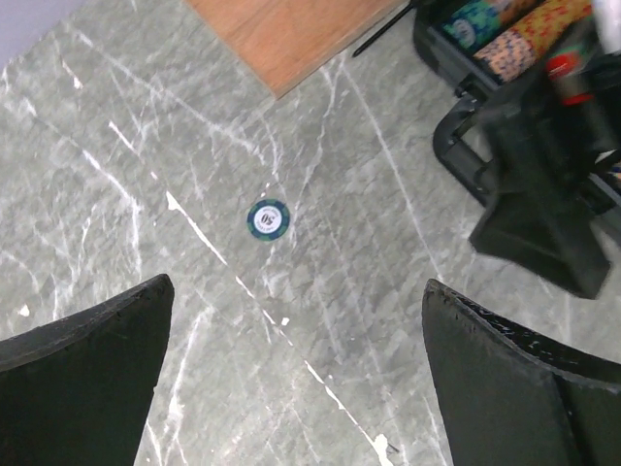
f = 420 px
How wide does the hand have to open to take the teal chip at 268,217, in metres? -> 0.042
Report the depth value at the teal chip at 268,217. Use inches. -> 15.5
